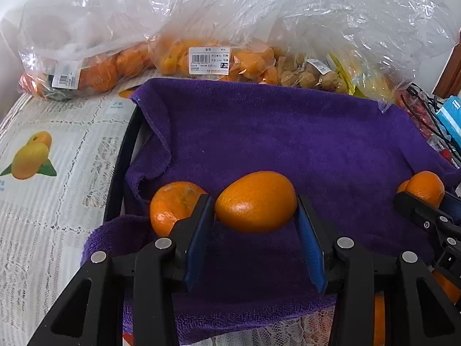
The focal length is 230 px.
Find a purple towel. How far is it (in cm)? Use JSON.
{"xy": [343, 154], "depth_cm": 23.1}
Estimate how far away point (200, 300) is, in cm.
10.9
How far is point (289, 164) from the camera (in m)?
0.204
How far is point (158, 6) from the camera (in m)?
0.152
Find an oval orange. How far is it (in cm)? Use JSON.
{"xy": [260, 201], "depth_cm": 9.8}
